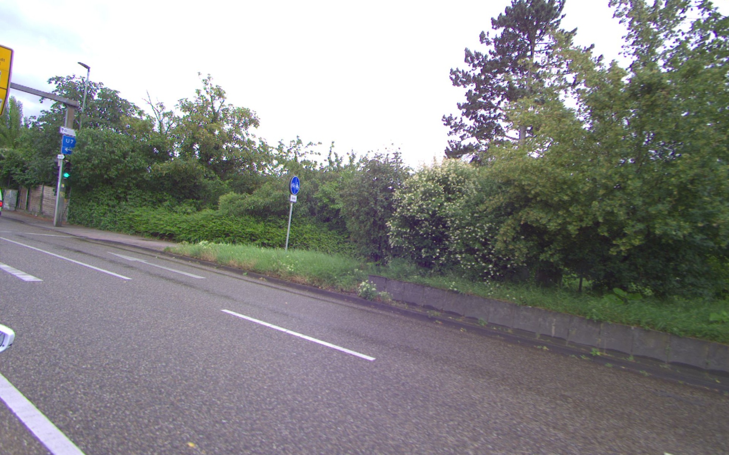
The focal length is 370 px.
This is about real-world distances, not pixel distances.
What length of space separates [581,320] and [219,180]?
20.5 metres

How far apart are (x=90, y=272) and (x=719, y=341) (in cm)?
1200

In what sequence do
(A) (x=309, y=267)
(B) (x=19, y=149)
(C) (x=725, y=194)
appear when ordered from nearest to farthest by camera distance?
1. (C) (x=725, y=194)
2. (A) (x=309, y=267)
3. (B) (x=19, y=149)

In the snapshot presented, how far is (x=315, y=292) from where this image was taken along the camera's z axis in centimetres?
968

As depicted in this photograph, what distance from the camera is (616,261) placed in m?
7.43

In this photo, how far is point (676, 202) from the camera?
6262 millimetres

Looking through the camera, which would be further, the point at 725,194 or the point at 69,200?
the point at 69,200

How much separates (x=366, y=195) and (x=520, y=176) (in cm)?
407

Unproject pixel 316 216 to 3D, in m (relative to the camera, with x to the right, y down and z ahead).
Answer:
(-2.45, -1.01, 18.46)

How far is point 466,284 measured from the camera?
847 cm

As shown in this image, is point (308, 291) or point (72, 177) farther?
point (72, 177)

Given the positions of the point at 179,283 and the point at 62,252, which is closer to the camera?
the point at 179,283

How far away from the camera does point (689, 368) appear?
620cm

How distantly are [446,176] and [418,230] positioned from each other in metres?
1.52

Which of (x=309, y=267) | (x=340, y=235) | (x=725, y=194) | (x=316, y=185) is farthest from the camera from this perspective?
(x=316, y=185)

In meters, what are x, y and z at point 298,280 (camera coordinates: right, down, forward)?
(-1.85, 1.12, 10.21)

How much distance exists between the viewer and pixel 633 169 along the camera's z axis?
628 centimetres

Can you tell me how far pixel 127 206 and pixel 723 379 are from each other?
75.5 ft

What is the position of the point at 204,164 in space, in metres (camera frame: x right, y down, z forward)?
(-9.31, -4.05, 21.60)

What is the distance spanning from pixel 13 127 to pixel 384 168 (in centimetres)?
3202

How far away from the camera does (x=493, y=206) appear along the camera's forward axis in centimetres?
768

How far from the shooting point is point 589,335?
700cm

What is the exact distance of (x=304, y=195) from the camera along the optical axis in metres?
18.8
